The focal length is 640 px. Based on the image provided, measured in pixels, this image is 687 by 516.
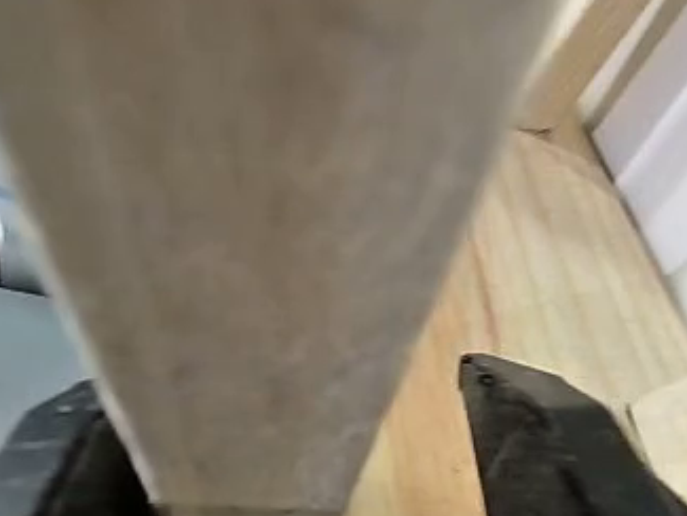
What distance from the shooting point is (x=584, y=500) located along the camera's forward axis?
62 millimetres

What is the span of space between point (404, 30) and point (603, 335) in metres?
0.173

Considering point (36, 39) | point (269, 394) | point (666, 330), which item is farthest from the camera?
point (666, 330)

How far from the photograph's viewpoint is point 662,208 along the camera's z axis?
0.209 meters

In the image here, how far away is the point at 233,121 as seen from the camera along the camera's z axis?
38mm

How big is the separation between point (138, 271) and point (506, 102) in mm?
27

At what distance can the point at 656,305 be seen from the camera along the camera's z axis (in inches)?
7.77

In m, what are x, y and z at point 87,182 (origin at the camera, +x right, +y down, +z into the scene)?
(-0.016, -0.005, 0.040)

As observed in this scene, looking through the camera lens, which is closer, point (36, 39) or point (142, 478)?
point (36, 39)

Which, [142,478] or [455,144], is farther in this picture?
[142,478]

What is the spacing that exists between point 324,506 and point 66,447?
0.098 feet

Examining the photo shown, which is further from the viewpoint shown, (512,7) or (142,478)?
(142,478)

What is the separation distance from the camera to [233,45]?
35mm

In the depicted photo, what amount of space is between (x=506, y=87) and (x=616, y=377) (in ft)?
0.525

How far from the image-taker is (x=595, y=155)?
0.247 metres

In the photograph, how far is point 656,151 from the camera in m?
0.216

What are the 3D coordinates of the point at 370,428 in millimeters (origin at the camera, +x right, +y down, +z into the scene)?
(3, 16, 61)

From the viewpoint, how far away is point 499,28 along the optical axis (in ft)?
0.116

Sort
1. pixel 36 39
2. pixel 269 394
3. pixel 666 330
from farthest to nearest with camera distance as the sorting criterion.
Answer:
pixel 666 330 > pixel 269 394 > pixel 36 39

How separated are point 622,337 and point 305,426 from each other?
15.4 cm

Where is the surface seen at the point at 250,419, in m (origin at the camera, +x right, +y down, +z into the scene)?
(-0.009, 0.015, 0.058)

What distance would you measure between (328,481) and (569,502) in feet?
0.080

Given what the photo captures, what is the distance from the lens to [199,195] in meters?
0.041
